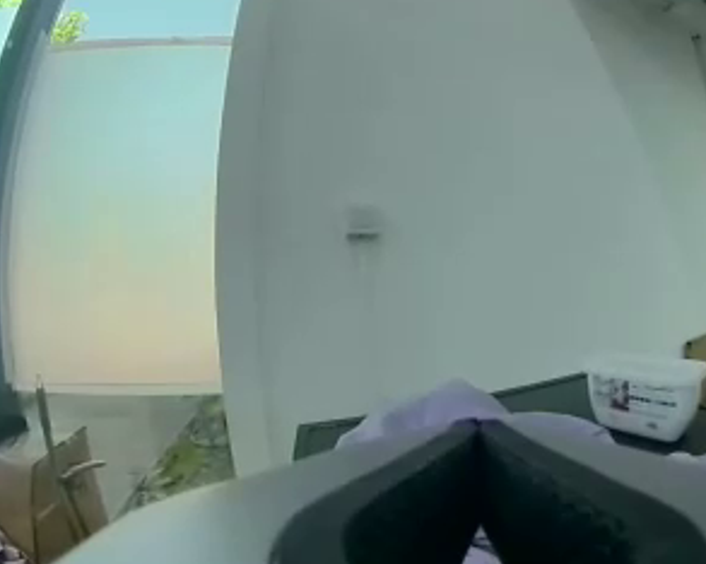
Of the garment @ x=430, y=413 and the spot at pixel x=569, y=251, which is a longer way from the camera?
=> The spot at pixel x=569, y=251.
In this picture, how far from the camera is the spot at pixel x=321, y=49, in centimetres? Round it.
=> 96 centimetres.
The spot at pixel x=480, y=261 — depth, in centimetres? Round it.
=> 103 centimetres.
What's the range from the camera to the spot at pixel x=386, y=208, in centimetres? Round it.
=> 99 centimetres.
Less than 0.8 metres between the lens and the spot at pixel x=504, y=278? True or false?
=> False.
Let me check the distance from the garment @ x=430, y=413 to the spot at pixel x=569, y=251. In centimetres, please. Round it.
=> 97 centimetres.
